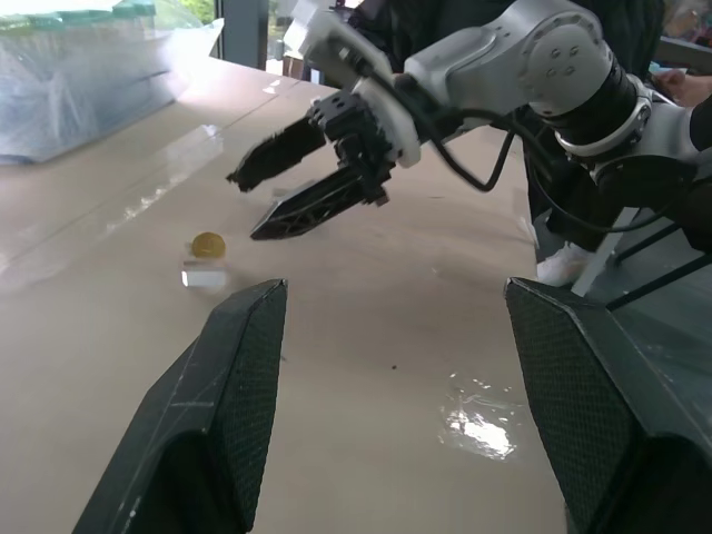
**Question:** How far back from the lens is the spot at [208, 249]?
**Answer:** 295 millimeters

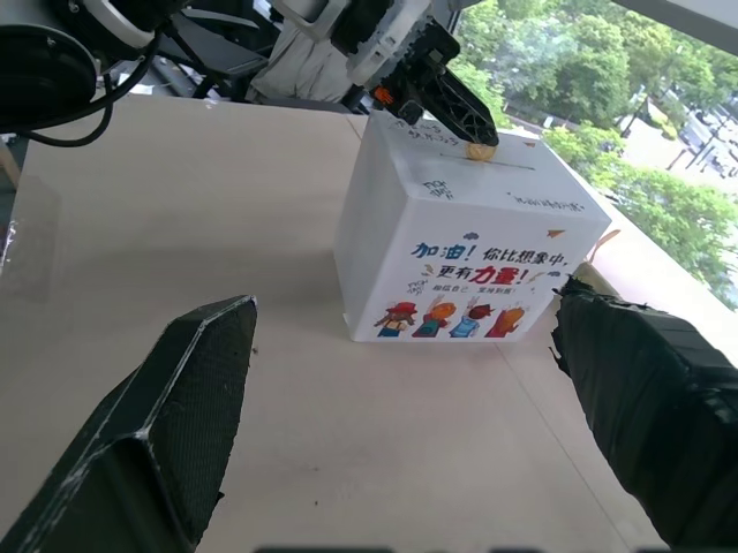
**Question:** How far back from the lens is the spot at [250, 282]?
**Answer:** 409 millimeters

